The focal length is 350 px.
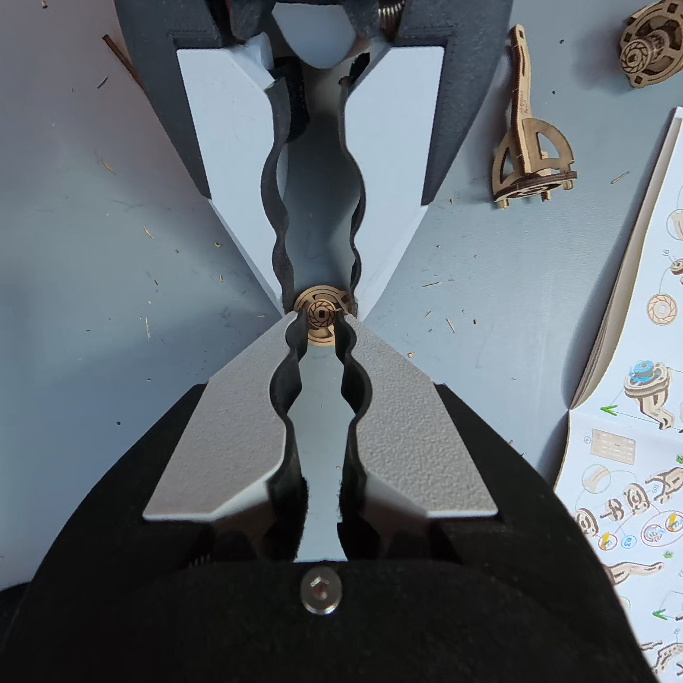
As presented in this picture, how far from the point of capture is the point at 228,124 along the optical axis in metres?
0.103

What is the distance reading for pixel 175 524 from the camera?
0.200 ft

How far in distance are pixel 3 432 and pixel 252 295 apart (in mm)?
143

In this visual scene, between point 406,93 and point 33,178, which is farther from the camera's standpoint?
point 33,178

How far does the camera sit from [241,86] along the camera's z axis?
0.096 m

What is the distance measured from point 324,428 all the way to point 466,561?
125 mm

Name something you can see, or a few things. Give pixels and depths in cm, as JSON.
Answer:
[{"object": "layered wooden hub assembly", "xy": [665, 37], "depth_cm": 15.3}, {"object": "wheel", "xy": [324, 292], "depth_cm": 16.4}]

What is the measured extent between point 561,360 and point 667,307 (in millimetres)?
50

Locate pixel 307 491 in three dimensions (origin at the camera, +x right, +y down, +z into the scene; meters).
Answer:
(-0.018, 0.078, 0.179)

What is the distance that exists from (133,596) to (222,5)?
133mm

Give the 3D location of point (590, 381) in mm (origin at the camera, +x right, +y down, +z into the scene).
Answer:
(123, 20, 178)

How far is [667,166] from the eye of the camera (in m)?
0.176

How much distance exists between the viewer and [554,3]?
0.550 feet

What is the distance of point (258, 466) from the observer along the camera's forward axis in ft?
0.235

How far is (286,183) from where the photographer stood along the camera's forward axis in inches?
6.55

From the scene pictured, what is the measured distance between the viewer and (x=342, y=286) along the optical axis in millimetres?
172

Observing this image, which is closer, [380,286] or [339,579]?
[339,579]

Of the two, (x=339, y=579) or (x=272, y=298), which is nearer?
(x=339, y=579)
